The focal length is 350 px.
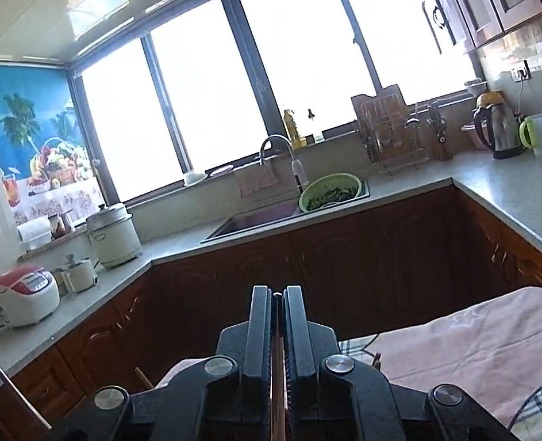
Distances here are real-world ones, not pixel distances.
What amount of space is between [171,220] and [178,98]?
0.825m

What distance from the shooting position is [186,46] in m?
2.114

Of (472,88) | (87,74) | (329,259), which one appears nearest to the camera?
(329,259)

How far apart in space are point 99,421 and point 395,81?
2.188 meters

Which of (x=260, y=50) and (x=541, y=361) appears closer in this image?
(x=541, y=361)

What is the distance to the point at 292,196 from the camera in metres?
1.987

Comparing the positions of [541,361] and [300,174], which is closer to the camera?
[541,361]

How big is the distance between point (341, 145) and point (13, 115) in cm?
199.7

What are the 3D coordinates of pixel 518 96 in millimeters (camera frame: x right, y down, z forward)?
(1278, -621, 1415)

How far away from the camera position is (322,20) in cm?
190.0

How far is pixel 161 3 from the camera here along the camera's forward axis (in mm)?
1993

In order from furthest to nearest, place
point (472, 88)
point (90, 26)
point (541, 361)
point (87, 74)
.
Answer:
1. point (87, 74)
2. point (90, 26)
3. point (472, 88)
4. point (541, 361)

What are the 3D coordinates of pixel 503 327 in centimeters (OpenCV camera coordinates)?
(38.1, 18.0, 47.1)

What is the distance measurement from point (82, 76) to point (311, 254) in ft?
7.228

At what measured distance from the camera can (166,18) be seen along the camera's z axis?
2029 mm

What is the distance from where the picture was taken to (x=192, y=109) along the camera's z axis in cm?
222.7

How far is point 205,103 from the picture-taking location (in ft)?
7.217

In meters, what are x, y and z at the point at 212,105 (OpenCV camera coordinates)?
(-0.378, -0.741, 2.192)

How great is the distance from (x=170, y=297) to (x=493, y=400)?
62.67 inches

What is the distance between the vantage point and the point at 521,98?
1.382 metres

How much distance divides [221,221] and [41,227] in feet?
3.513

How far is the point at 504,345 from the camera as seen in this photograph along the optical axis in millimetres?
432
